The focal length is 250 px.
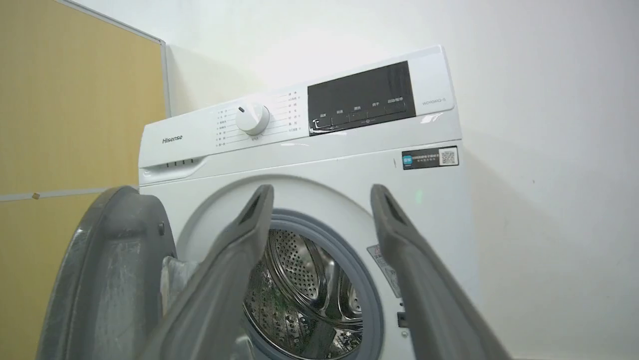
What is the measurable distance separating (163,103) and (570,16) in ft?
4.478

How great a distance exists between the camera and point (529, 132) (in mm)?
572

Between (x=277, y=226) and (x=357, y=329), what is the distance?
0.221m

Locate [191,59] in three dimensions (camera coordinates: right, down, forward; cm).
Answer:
(-51.3, -48.1, 98.5)

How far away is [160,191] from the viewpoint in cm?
48.8

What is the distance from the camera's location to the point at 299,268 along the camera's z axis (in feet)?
1.426

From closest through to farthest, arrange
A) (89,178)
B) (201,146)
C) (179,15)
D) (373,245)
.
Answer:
(373,245), (201,146), (89,178), (179,15)

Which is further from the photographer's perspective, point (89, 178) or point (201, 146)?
point (89, 178)

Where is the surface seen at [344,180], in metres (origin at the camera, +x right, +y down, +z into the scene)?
(0.038, 0.005, 0.351)

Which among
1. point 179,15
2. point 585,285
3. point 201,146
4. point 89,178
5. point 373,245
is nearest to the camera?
point 373,245

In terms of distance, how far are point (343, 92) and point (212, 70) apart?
80.0cm

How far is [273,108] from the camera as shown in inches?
15.29

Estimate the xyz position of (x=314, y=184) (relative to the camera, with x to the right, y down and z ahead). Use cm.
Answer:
(-0.6, 1.1, 37.7)

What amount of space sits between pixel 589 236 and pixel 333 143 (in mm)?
665

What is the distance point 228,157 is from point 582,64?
80.4 cm

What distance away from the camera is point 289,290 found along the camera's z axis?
17.90 inches

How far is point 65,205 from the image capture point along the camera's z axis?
760 mm

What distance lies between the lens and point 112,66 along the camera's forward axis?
0.864m

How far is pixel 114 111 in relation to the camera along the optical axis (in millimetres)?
879

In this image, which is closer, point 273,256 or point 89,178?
point 273,256

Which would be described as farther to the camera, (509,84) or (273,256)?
(509,84)

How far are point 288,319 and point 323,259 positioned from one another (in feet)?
0.522

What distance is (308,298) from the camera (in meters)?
0.443
